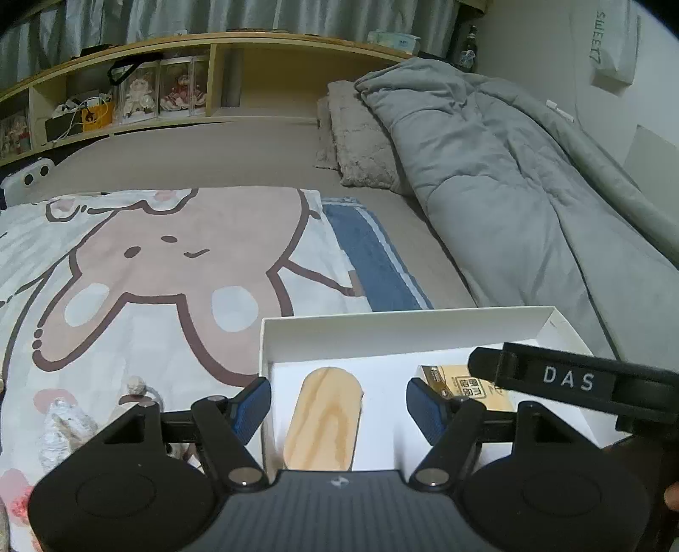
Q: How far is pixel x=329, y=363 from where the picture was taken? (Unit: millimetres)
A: 260 millimetres
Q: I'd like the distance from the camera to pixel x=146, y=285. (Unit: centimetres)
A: 29.2 centimetres
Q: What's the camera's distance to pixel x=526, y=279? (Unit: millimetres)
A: 341 millimetres
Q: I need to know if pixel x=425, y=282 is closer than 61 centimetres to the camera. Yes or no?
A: yes
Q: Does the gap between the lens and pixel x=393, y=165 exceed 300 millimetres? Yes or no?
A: yes
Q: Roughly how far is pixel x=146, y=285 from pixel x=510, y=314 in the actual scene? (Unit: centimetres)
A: 38.1 centimetres
